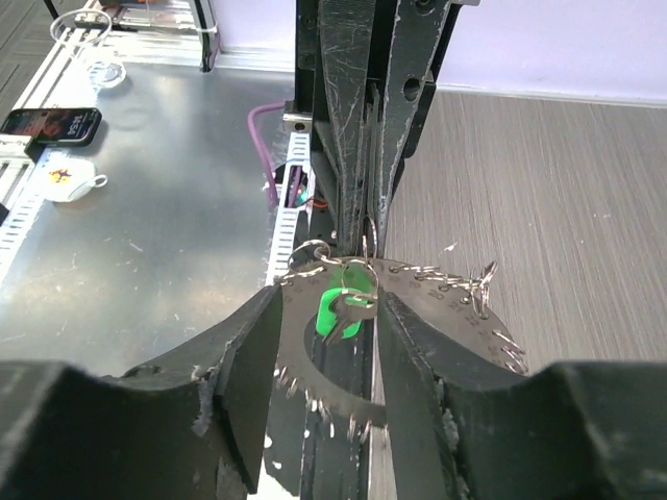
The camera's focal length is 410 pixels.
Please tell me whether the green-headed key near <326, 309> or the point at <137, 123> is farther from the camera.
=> The point at <137, 123>
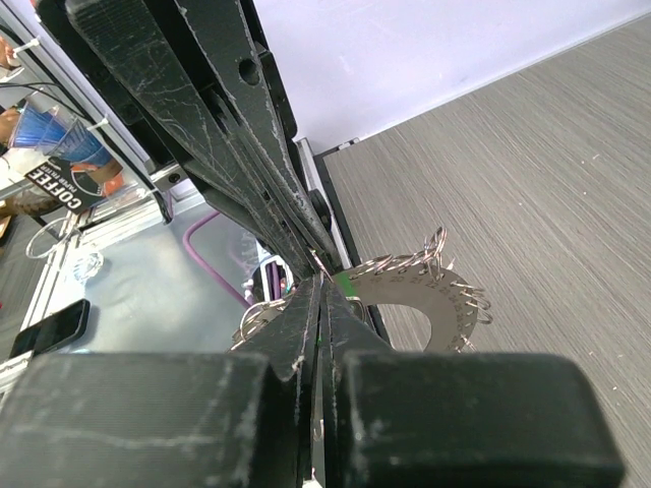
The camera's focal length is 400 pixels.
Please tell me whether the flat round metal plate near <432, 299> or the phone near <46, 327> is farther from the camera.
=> The phone
